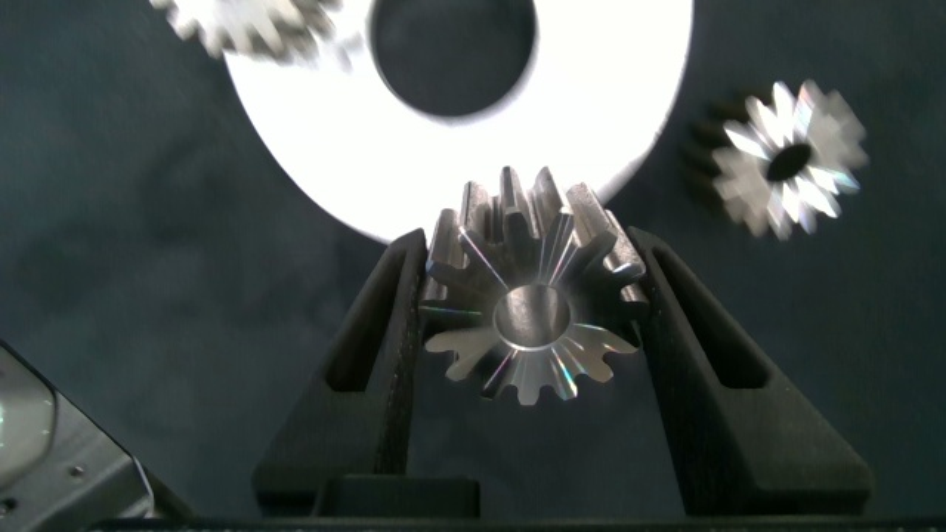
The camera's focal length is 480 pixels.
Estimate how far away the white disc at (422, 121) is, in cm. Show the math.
Actual size ≈ 12.8 cm
Endpoints: (253, 121), (664, 121)
Size in the image = 664 − 253 = 411 px
Distance from the camera = focal length × actual size ÷ size in the image = 480 × 12.8 ÷ 411 = 14.9 cm
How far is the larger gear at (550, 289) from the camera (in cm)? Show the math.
Actual size ≈ 4.6 cm
Endpoints: (427, 265), (646, 309)
Size in the image = √((646 − 427)² + (309 − 265)²) = 223 px
Distance from the camera = focal length × actual size ÷ size in the image = 480 × 4.6 ÷ 223 = 9.9 cm
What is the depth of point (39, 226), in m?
0.17
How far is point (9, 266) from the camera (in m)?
0.17
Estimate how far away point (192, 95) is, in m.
0.15
